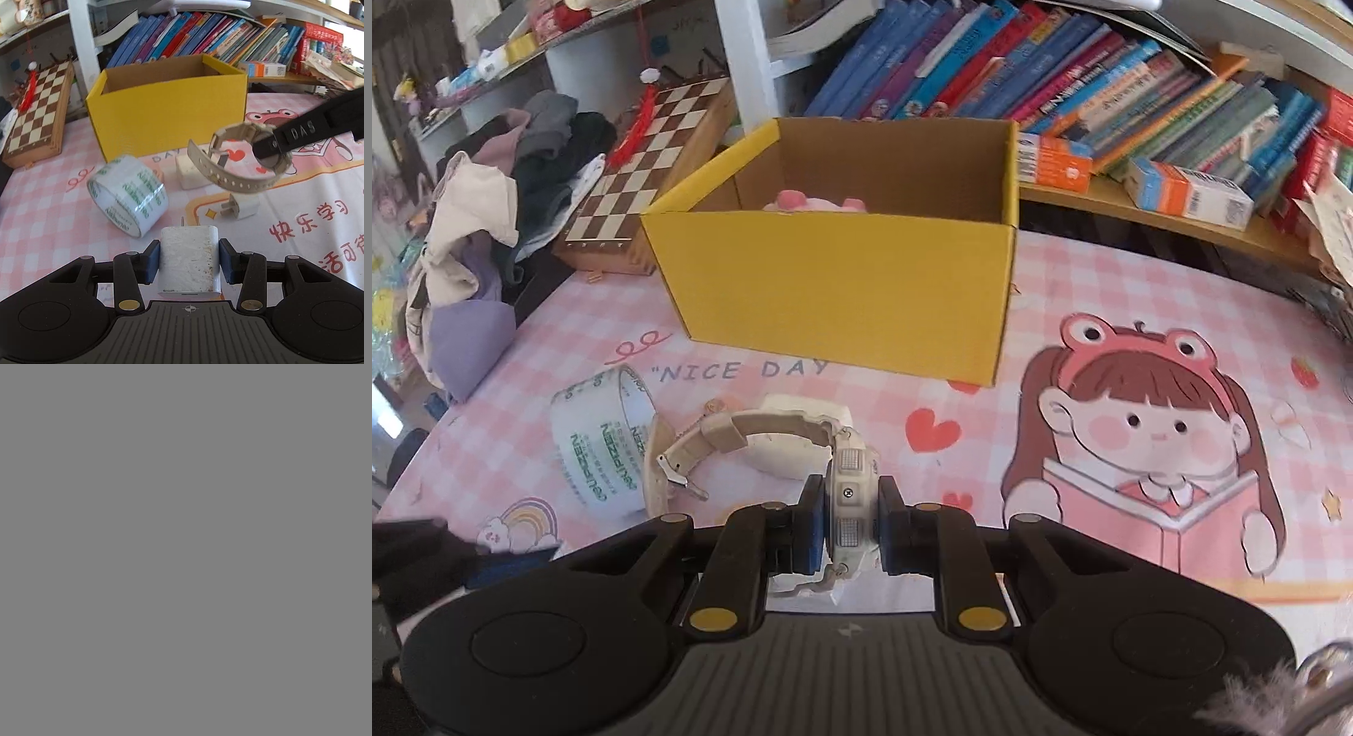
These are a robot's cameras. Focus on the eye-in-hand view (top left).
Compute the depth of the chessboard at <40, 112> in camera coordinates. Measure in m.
About 0.366 m.
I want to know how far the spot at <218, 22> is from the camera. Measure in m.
About 0.449 m.
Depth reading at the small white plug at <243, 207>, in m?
About 0.219 m.
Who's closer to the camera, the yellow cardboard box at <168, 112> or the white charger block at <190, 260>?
The white charger block.
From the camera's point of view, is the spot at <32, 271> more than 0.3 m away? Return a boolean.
False
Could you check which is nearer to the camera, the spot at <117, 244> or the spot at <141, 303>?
The spot at <141, 303>.
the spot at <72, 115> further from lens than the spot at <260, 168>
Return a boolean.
True
